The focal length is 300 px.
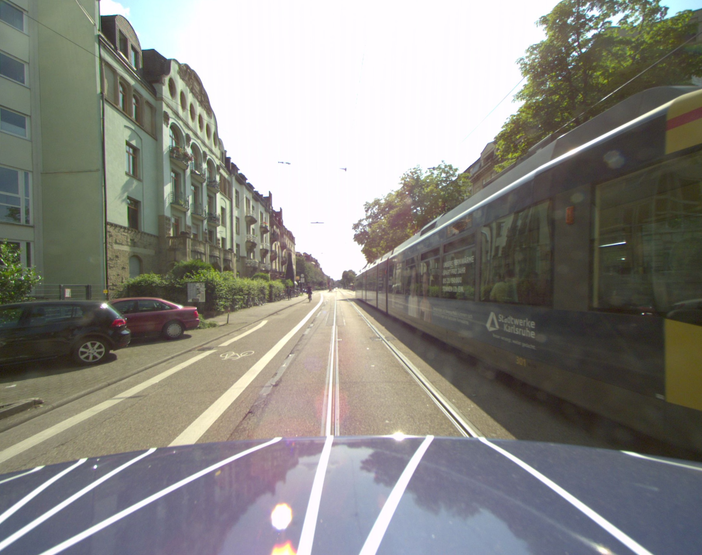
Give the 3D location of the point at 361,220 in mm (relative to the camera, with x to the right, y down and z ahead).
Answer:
(1366, -8670, 45914)

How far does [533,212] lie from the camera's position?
3.72 meters

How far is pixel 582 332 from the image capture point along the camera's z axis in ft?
9.82

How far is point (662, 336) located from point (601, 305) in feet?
1.45

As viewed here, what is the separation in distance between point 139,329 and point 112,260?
1066cm

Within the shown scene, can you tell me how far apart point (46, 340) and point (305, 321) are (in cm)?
1011

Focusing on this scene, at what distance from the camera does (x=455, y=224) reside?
6.63m

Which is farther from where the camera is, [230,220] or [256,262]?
[256,262]

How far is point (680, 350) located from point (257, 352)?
754cm

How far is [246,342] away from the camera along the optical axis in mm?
9376

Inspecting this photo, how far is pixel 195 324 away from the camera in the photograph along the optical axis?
31.6 feet

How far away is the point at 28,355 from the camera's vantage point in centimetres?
530

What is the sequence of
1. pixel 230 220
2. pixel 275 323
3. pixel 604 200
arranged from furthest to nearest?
pixel 230 220, pixel 275 323, pixel 604 200

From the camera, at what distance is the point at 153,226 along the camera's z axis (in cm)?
1974

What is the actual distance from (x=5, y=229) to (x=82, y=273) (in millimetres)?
3781

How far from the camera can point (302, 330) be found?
38.5 feet

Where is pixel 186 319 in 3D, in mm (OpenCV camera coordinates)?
(-5535, 1382, 9406)

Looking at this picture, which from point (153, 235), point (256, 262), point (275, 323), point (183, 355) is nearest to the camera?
point (183, 355)

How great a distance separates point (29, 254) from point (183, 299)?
27.4 ft

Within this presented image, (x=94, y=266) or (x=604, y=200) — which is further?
(x=94, y=266)

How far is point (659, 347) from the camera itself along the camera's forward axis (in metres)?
2.41

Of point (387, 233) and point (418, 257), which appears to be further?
point (387, 233)

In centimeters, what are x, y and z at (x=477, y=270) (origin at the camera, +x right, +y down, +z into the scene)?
(207, -12, 508)
